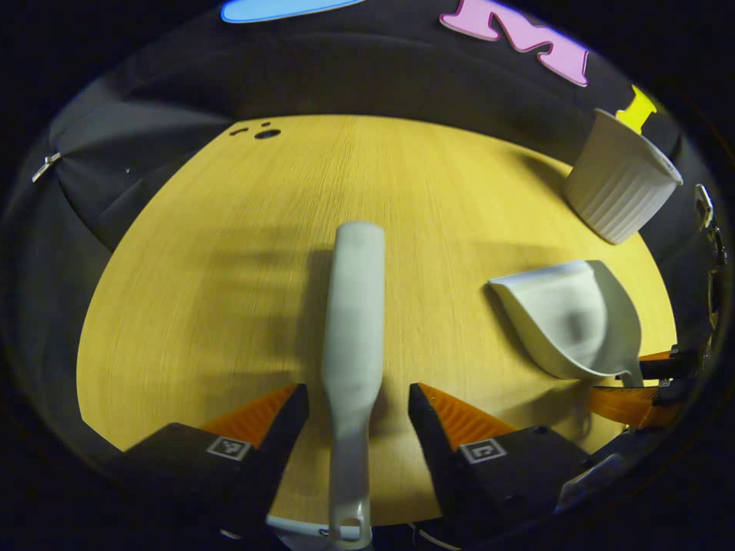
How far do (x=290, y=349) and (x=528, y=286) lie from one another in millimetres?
237

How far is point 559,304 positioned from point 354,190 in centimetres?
28.9

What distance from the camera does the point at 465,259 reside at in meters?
0.24

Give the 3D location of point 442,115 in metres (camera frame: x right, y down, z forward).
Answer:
(0.178, -0.422, 0.435)

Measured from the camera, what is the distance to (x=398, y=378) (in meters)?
0.17

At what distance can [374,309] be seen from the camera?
135 mm

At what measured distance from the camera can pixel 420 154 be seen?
363mm

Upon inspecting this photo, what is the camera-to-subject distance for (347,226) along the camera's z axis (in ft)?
0.54

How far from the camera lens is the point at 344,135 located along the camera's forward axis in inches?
15.60

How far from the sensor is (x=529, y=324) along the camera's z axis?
179 mm

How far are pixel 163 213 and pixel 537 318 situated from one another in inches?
19.68

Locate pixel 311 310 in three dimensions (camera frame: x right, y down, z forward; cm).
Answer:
(-4.6, 3.3, 19.9)

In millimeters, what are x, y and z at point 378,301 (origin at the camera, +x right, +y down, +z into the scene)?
(6, 17, 140)

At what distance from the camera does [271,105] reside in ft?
1.40

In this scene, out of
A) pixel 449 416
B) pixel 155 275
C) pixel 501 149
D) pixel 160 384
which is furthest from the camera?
pixel 501 149

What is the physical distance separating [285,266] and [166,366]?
0.16m

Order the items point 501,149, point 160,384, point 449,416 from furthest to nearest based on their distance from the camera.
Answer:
point 501,149, point 160,384, point 449,416

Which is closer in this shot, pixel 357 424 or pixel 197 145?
pixel 357 424

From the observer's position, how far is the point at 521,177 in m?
0.36

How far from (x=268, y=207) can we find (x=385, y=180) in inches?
6.23

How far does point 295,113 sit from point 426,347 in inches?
24.82

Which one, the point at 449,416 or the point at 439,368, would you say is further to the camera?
the point at 439,368

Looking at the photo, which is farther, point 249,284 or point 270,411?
point 249,284
